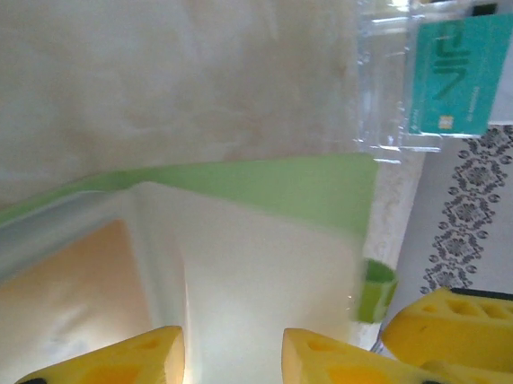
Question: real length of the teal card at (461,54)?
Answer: 8.1 centimetres

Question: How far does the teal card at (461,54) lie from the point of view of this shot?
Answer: 23.7 centimetres

